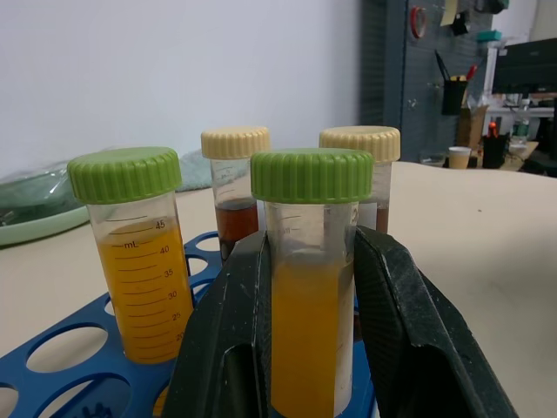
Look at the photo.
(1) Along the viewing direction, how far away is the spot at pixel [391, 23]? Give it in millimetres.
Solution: 1013
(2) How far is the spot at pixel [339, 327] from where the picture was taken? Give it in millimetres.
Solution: 97
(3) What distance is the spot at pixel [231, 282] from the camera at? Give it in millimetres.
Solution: 74
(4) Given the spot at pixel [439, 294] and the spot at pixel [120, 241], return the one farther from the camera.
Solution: spot at pixel [120, 241]
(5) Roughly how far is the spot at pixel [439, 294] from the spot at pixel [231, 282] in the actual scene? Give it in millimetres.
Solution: 42
